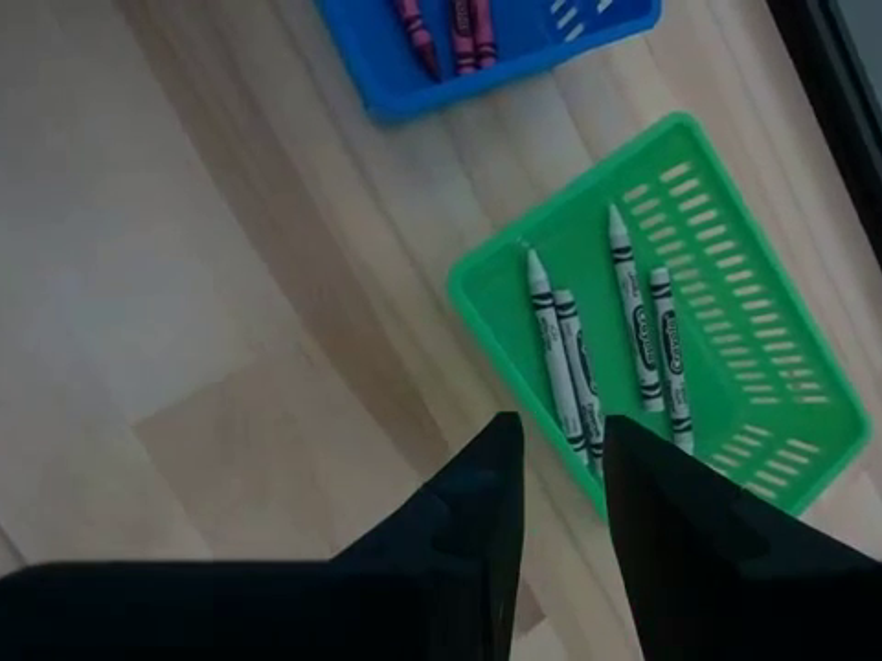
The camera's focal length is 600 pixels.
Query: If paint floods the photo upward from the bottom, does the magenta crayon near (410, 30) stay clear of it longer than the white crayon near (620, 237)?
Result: yes
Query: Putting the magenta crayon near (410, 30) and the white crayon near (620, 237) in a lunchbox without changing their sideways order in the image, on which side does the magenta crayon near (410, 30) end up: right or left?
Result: left
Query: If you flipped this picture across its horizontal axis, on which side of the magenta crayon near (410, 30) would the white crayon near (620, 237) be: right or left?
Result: right
